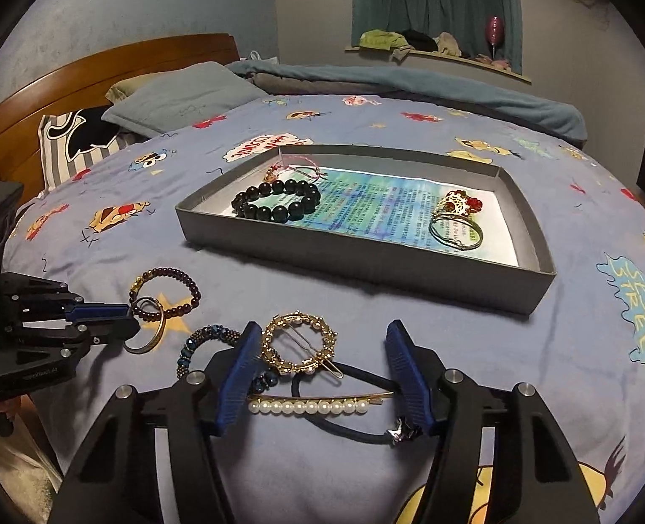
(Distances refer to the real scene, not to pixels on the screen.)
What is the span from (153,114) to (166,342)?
886 mm

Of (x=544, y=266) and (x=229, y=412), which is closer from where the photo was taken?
(x=229, y=412)

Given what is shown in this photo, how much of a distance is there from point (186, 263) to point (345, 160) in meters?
0.22

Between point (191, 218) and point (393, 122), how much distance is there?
541mm

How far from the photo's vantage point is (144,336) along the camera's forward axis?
147 millimetres

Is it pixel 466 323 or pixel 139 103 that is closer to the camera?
pixel 466 323

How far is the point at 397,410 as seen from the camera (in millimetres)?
98

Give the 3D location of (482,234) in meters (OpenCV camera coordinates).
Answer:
(0.137, -0.024, 0.191)

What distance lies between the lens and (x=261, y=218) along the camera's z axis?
0.745ft

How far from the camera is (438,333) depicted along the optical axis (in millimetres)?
127

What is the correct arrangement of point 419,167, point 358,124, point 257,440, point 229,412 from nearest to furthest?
point 229,412 < point 257,440 < point 419,167 < point 358,124

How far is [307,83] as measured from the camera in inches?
39.39

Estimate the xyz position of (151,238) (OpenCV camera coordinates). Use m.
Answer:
(-0.183, -0.025, 0.234)

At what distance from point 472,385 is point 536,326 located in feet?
0.33

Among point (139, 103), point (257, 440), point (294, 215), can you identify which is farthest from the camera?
point (139, 103)

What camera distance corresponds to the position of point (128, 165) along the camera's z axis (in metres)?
0.47

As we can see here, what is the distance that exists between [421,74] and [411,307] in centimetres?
117.3

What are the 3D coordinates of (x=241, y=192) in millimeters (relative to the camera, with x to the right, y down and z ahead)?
(-87, -75, 263)

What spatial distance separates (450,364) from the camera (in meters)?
0.11

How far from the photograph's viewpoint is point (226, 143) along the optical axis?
47.8 centimetres

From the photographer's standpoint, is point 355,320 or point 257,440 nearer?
point 257,440

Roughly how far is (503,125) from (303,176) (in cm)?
81.4

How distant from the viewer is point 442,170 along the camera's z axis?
264 mm
